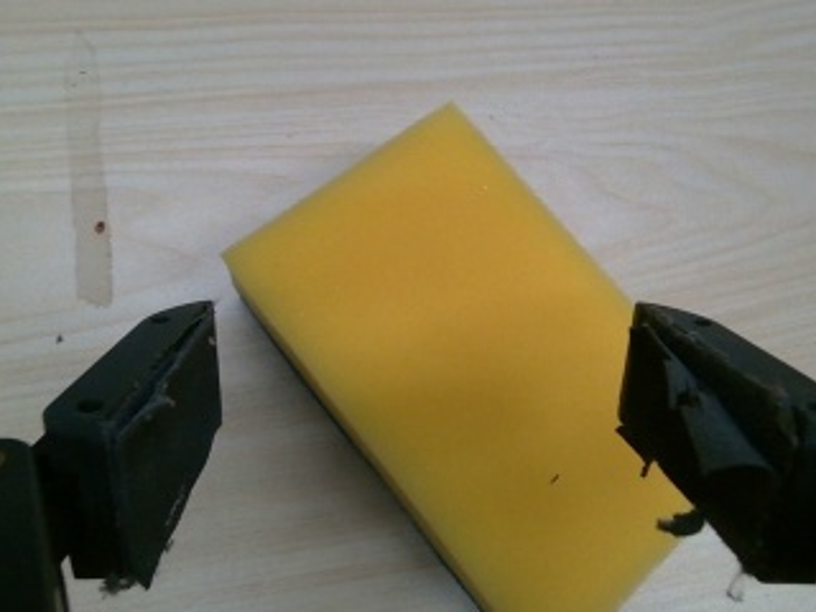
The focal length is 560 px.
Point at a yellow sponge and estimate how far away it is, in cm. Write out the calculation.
Position in the image: (444, 314)
Endpoints: (340, 176), (645, 572)
Apparent span = sqrt((645 - 340)^2 + (572 - 176)^2) = 500 px
Physical span ≈ 10.7 cm
Depth = focal length * physical span / apparent span = 560 * 10.7 / 500 = 12.0 cm
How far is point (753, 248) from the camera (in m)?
0.18
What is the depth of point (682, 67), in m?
0.19
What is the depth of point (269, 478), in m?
0.14
